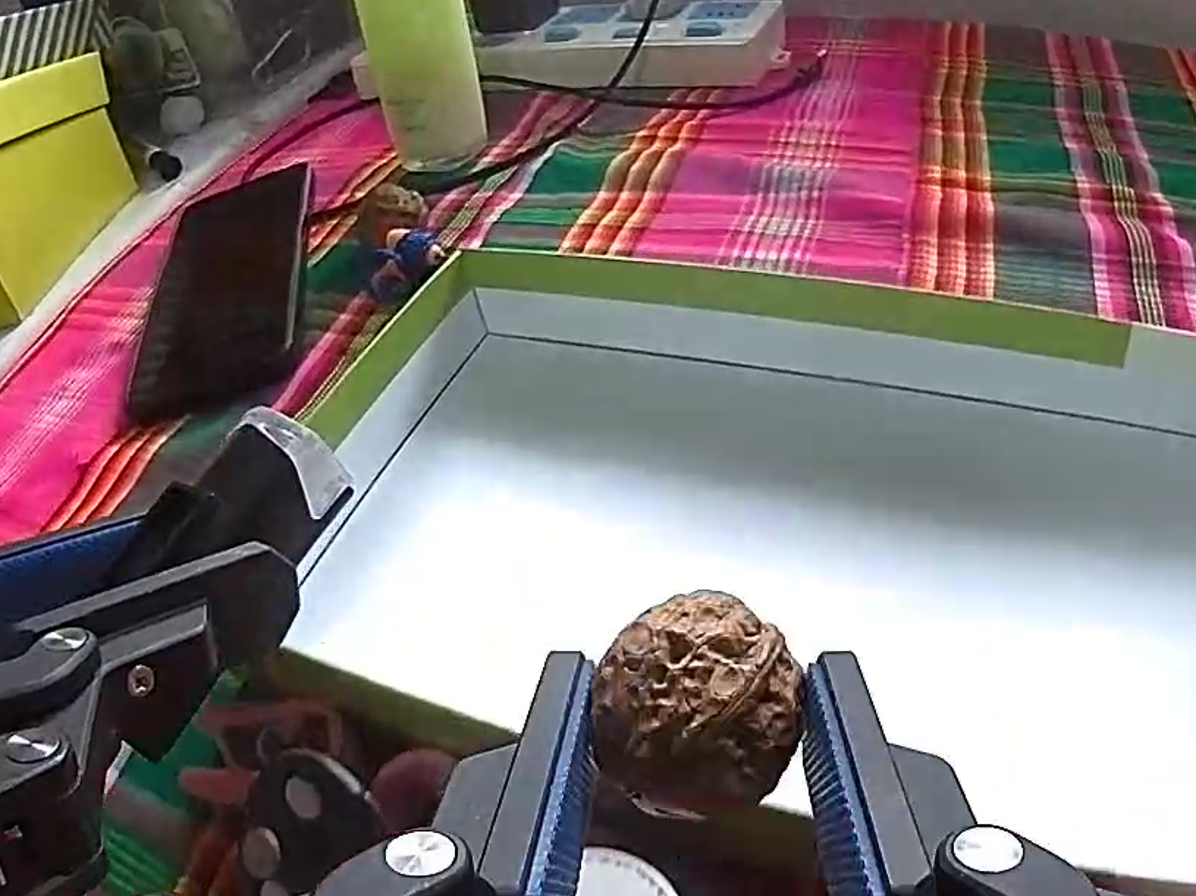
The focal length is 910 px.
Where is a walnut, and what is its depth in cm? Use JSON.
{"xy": [700, 691], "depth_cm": 10.7}
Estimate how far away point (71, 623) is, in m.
0.106
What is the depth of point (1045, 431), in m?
0.237
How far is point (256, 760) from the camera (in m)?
0.180
